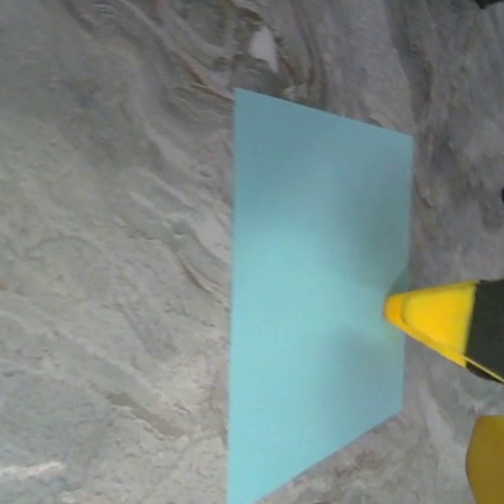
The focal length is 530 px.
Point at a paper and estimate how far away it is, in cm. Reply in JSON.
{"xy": [323, 180], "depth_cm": 29.0}
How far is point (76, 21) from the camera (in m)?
0.174
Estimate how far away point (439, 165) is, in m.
0.414
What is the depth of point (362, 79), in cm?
31.6
